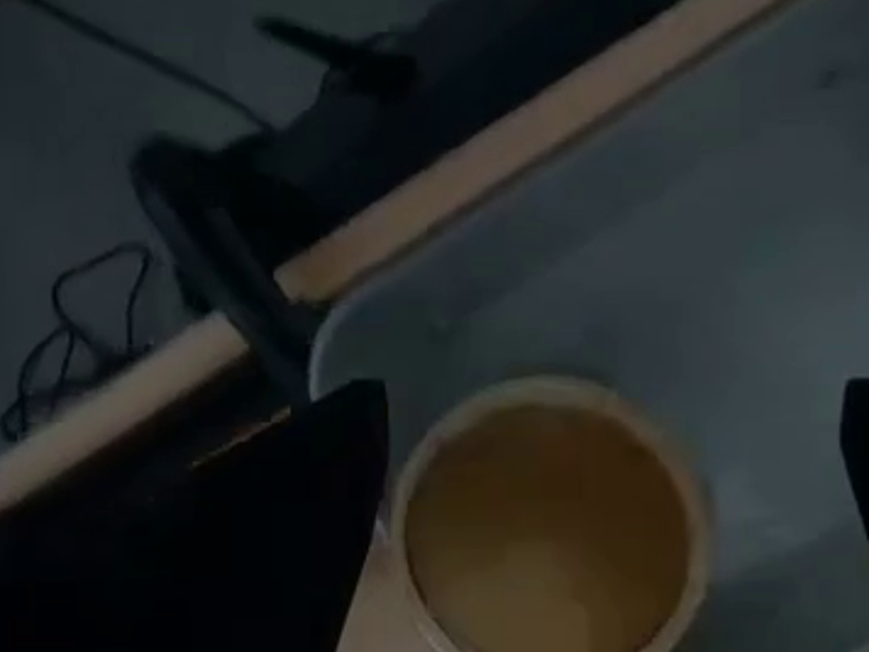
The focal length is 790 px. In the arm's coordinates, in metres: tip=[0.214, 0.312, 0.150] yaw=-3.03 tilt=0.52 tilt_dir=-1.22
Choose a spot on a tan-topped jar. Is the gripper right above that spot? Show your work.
Tan-topped jar: at (550, 533)
Where the gripper would land: (632, 418)
Error right in the picture ≈ -0.015 m
Error up in the picture ≈ -0.021 m
Picture right, in the arm's axes = (cos(yaw), sin(yaw)) = (cos(-3.03), sin(-3.03)) = (-0.994, -0.111)
Picture up, in the arm's axes = (-sin(yaw), cos(yaw)) = (0.111, -0.994)
Move = error right × picture right + error up × picture up = -0.015 × (-0.994, -0.111) + (-0.021) × (0.111, -0.994) = (0.013, 0.023) m
Target = tip + move = (0.214, 0.312) + (0.013, 0.023) = (0.227, 0.335) m
Distance to move = √(0.013² + 0.023²) = 0.026 m
Lined up (within 0.02 m)? 0.026 ≥ 0.02, so no
